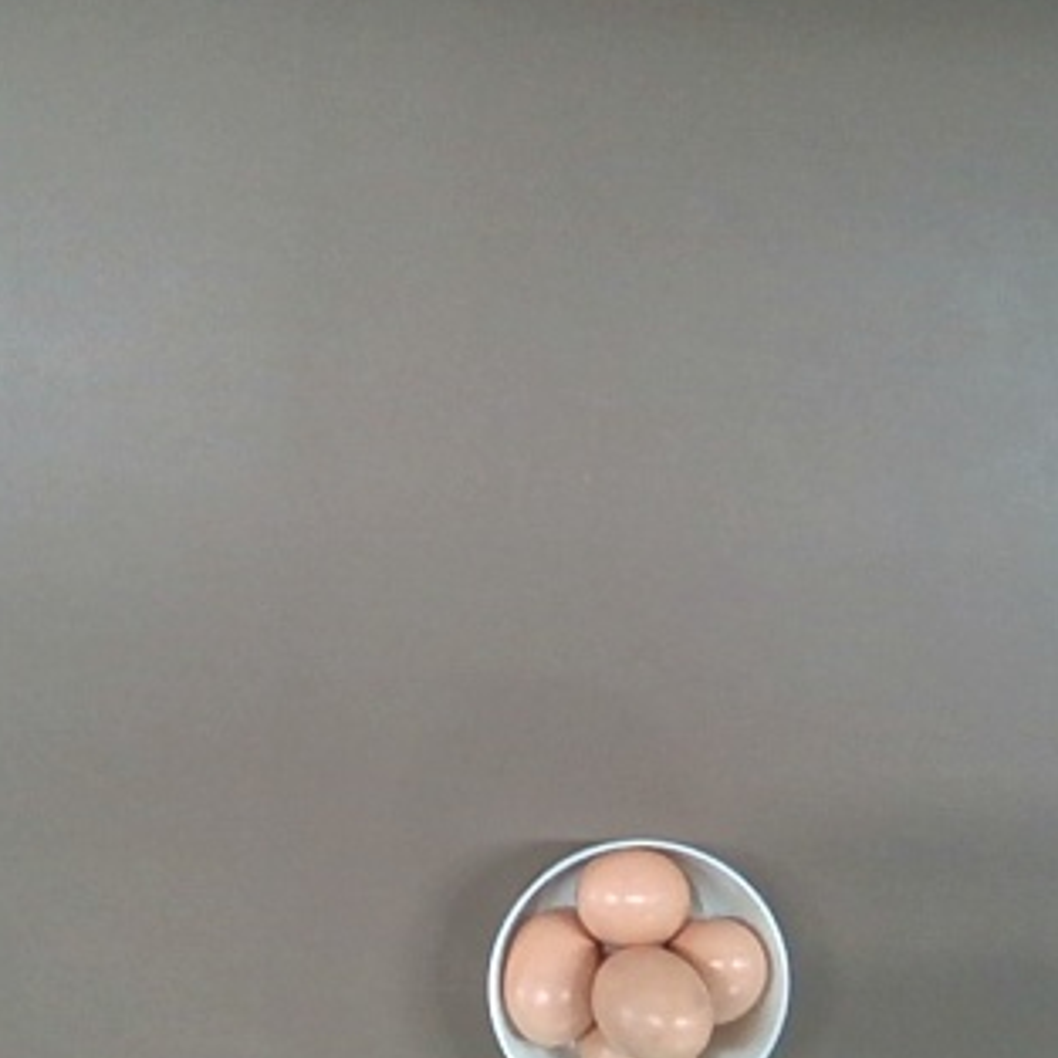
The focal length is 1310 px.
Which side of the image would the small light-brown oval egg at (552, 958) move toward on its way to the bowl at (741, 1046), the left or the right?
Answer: Right.
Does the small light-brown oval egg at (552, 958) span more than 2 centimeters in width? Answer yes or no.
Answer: Yes.
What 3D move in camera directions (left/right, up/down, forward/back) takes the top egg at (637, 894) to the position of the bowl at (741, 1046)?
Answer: 4.4 centimeters to the right / 6.4 centimeters down / 1.2 centimeters forward.
